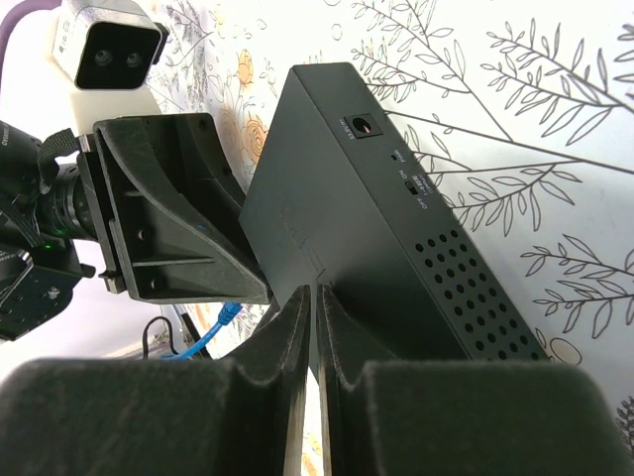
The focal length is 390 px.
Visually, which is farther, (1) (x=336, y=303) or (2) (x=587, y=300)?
(1) (x=336, y=303)

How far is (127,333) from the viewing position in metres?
0.825

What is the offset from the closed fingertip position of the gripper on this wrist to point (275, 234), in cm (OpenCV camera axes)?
(-1.7, -2.3, 2.4)

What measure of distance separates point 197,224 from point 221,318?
118mm

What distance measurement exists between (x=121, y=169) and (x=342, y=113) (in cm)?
13.6

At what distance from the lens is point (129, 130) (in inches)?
7.90

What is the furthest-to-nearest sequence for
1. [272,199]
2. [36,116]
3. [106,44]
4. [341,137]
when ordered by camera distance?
1. [36,116]
2. [106,44]
3. [272,199]
4. [341,137]

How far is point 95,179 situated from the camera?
20.9cm

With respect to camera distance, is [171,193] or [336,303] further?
[171,193]

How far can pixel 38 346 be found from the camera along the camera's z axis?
708mm

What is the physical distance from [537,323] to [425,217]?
0.042 m

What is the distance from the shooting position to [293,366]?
0.074m

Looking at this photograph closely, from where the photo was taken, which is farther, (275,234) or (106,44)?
(106,44)

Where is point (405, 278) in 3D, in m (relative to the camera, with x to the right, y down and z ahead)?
(0.024, 0.010, 0.108)

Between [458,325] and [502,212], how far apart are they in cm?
3.4

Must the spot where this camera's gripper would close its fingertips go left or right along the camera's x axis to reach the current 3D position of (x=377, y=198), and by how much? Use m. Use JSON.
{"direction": "right", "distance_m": 0.019}

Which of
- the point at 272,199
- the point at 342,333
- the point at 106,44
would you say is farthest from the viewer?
the point at 106,44

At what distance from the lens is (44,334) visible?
2.323 ft

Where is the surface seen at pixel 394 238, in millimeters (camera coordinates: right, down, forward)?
(21, -1, 107)

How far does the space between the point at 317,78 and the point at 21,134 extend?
0.214 metres

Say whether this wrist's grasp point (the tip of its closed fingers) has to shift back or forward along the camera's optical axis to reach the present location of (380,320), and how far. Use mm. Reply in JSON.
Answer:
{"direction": "back", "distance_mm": 27}

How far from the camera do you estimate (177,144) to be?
0.234 m

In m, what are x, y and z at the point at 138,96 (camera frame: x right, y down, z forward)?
(-0.109, -0.089, 0.236)

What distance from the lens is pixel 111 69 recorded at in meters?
0.213

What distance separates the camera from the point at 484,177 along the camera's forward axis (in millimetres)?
108

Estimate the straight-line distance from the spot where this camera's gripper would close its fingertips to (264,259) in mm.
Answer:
49

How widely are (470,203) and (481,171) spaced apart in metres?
0.011
